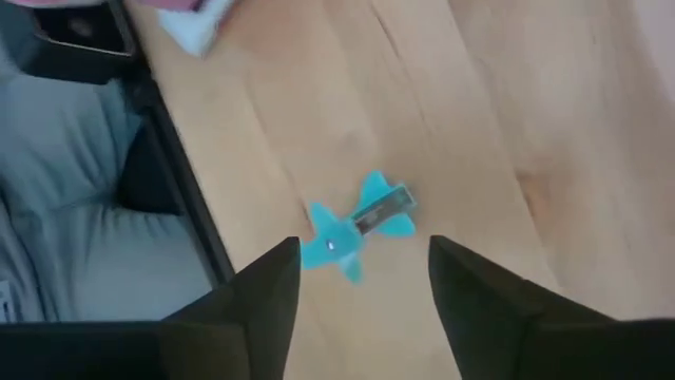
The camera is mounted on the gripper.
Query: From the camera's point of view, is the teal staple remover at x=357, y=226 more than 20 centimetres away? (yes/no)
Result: No
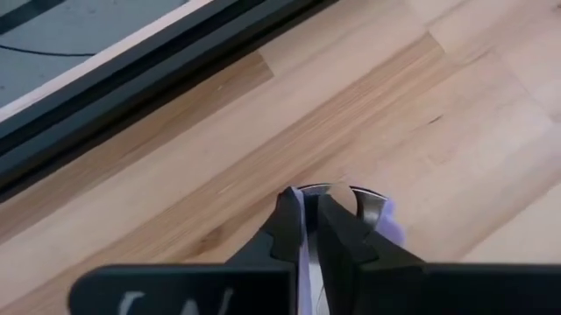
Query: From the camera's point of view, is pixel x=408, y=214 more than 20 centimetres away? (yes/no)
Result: No
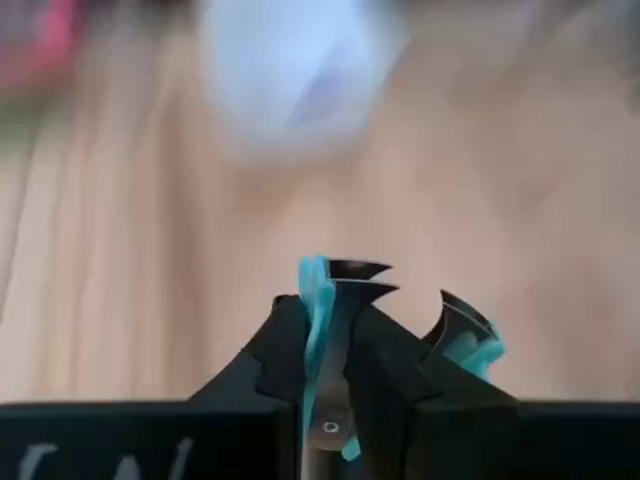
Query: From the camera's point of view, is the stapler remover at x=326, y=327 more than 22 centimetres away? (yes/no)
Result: No
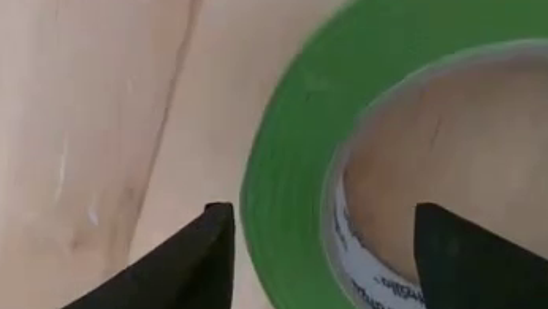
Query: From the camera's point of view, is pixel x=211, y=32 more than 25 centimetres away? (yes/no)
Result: No
